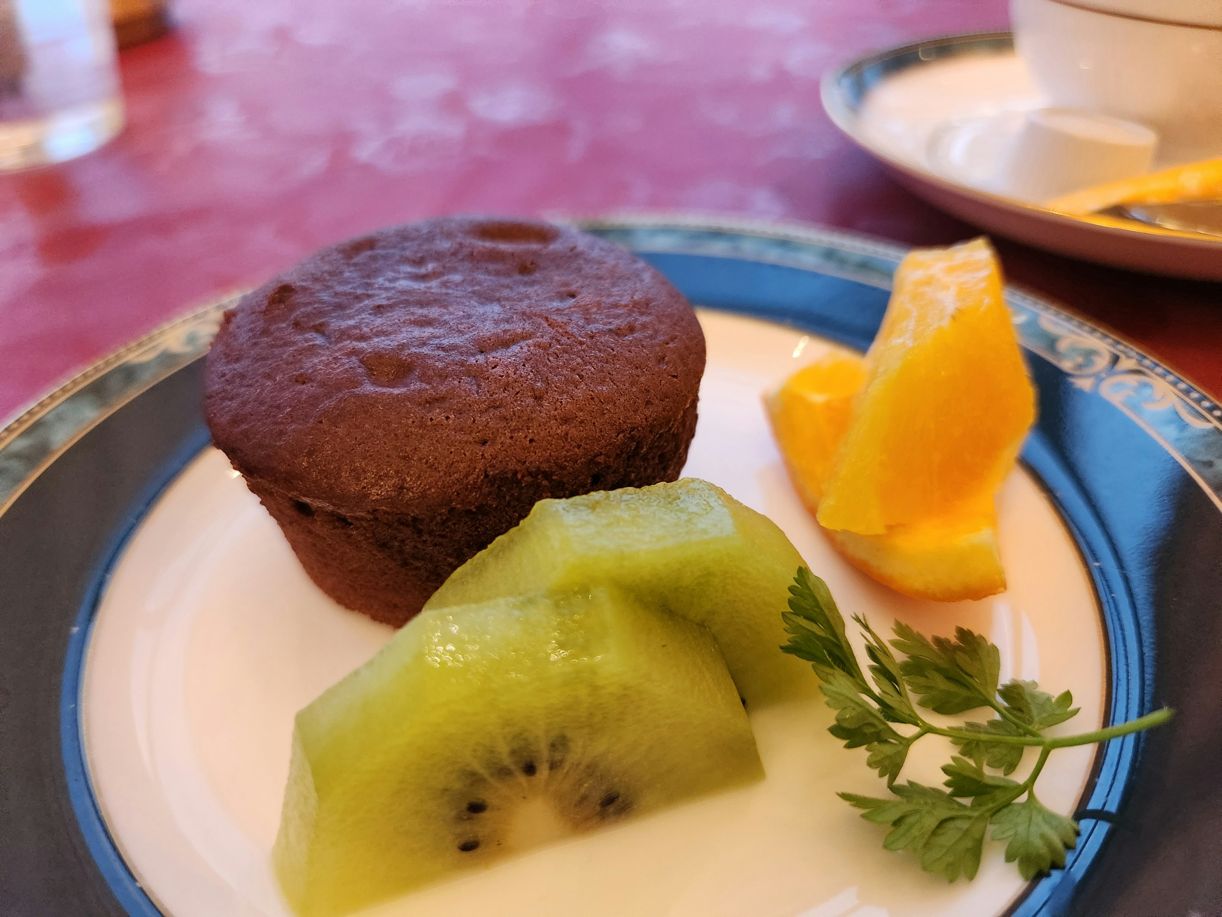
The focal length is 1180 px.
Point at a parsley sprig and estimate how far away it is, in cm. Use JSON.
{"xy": [979, 743], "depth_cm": 14.0}
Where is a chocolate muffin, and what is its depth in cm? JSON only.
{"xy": [446, 394], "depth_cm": 15.5}
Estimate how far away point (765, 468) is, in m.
0.19
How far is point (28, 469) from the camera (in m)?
0.17
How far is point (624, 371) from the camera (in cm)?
16.3
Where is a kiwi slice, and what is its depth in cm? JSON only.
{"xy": [660, 570], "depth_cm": 13.7}
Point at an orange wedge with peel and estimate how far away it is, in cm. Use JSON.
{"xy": [916, 429], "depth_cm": 16.1}
